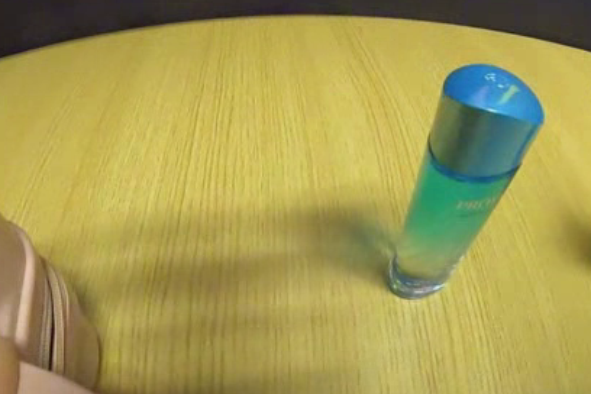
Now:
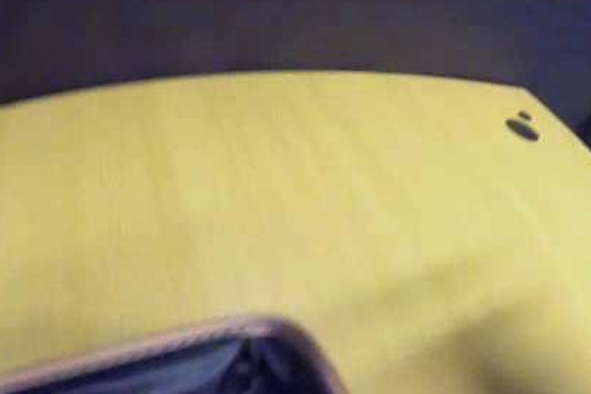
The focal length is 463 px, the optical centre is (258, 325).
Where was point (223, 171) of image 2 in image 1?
[165, 115]
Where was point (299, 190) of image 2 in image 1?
[244, 135]
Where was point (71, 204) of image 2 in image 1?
[5, 152]
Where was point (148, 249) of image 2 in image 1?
[41, 198]
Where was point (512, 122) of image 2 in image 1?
out of view
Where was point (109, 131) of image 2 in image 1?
[79, 79]
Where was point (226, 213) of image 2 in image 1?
[140, 160]
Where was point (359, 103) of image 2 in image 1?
[386, 47]
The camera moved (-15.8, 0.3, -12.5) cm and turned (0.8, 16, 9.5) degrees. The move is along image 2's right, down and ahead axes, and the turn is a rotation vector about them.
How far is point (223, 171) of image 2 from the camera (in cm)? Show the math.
Match in image 1: (165, 115)
Lens distortion: too large to triangulate
Estimated depth ≈ 41.9 cm
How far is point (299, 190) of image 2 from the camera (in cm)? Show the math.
Match in image 1: (244, 135)
Lens distortion: too large to triangulate
Estimated depth ≈ 41.9 cm
